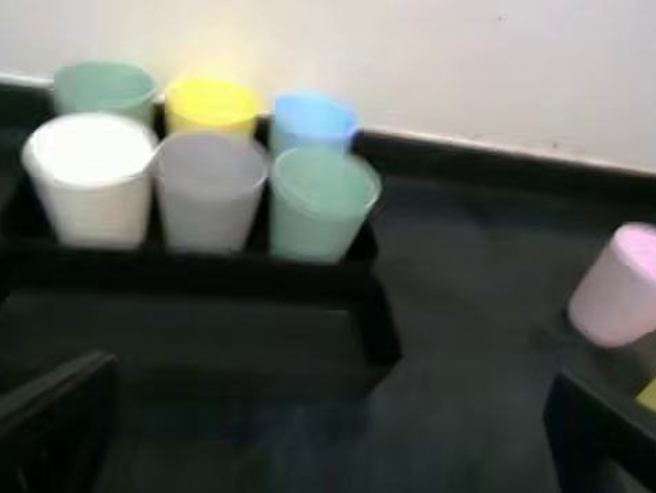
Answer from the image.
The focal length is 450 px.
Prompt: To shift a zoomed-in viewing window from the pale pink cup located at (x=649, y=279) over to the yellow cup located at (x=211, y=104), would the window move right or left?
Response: left

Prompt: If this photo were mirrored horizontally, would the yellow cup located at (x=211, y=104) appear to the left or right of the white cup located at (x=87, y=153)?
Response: left

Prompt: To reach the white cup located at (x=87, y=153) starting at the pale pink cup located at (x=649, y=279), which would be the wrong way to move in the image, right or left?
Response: right

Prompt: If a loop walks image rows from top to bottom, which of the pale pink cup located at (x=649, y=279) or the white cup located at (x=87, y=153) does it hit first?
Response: the white cup

